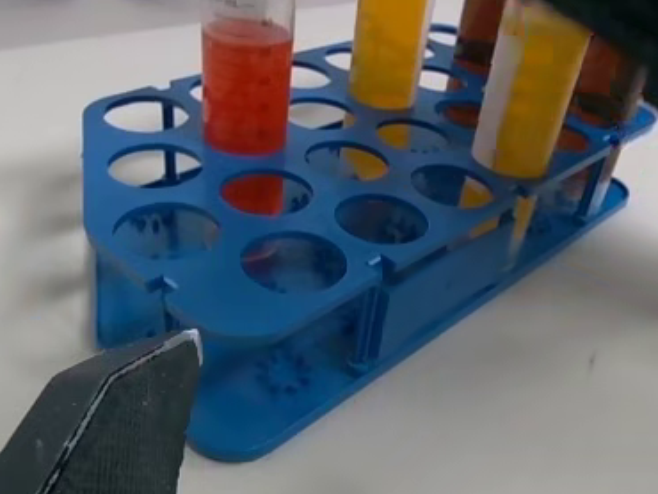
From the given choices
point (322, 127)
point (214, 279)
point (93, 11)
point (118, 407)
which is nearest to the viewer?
point (118, 407)

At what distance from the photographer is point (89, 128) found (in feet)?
0.806

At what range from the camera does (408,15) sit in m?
0.262

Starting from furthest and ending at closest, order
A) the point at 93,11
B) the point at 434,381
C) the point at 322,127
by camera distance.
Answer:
the point at 93,11 > the point at 322,127 > the point at 434,381

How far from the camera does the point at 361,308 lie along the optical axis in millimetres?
203

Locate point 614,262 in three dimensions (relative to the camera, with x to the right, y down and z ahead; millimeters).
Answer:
(120, 6, 288)

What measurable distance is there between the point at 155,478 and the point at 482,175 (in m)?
0.185

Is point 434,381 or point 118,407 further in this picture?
point 434,381

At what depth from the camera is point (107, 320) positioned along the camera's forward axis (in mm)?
215

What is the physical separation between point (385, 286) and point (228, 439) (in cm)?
6.0

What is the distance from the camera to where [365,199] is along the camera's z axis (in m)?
0.225

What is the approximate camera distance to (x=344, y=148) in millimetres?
256

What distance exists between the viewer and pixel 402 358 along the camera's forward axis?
22.6 cm

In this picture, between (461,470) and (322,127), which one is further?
(322,127)

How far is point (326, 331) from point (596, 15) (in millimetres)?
117

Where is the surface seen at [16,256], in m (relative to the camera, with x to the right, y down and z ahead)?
(-0.109, 0.004, 0.254)

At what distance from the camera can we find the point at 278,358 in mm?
212

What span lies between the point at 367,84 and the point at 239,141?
6.9cm

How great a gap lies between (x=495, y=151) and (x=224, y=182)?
3.68 inches

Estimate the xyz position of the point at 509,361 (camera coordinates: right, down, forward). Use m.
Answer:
(0.060, 0.039, 0.231)

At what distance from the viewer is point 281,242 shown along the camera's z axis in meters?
0.209

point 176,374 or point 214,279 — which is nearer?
point 176,374

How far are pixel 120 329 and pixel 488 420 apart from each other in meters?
0.114
